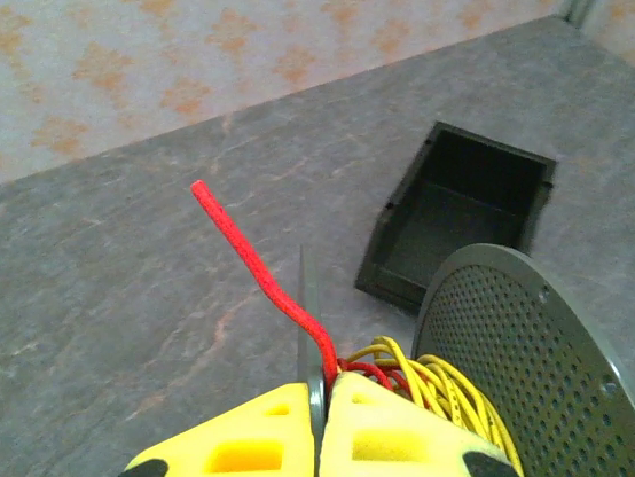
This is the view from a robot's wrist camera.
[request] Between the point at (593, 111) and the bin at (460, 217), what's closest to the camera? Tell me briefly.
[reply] The bin at (460, 217), by the look of it.
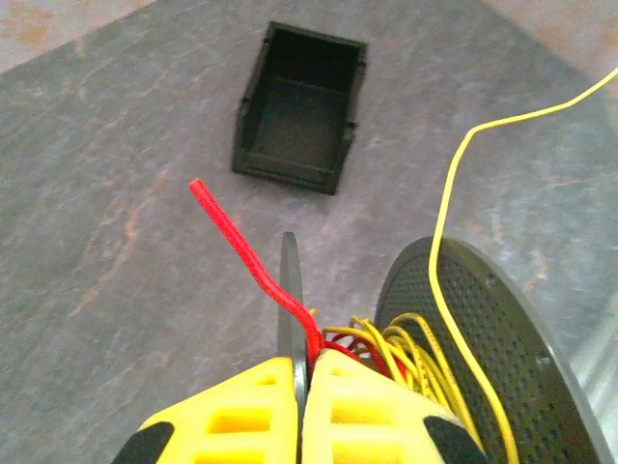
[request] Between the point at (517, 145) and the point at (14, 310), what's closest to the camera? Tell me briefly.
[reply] The point at (14, 310), by the look of it.
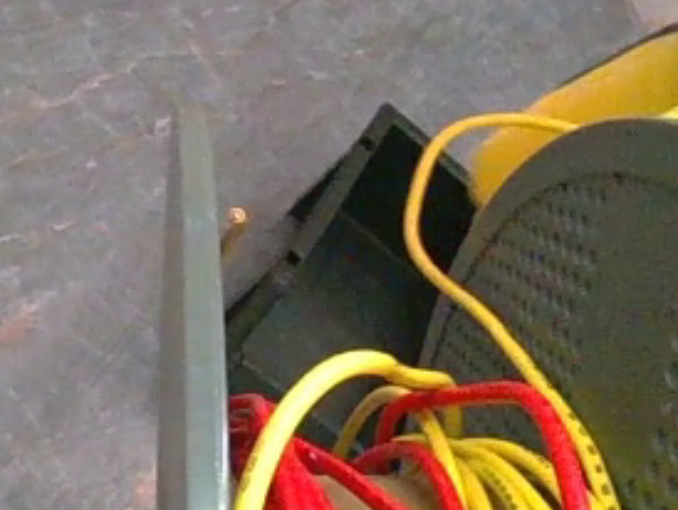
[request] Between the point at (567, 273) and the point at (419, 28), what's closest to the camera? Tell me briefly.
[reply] The point at (567, 273), by the look of it.
